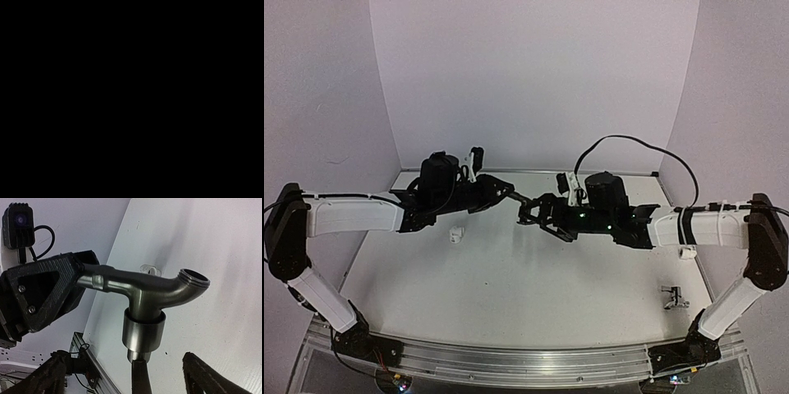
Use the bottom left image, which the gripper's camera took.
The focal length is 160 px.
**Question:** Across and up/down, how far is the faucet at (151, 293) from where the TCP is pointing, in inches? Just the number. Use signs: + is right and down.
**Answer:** (0.6, -1.7)

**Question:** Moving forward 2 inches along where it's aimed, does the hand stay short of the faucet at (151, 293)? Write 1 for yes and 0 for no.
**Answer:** 0

